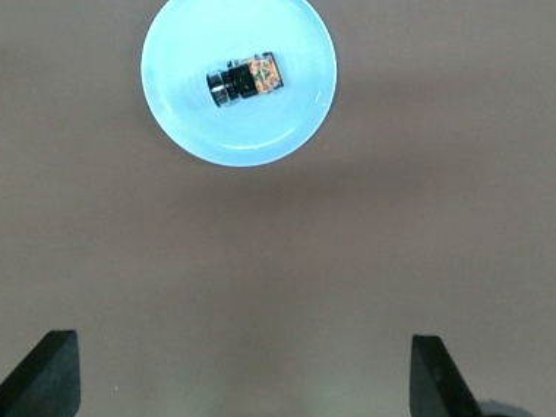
The lateral offset of the light blue plate seen at (220, 19) from the gripper fingertips is 0.049 m left.
The gripper-frame vertical offset from the gripper line to the light blue plate seen at (220, 19) comes out to 0.132 m up.
The axial distance from the jaws to the light blue plate seen at (220, 19) is 0.390 m.
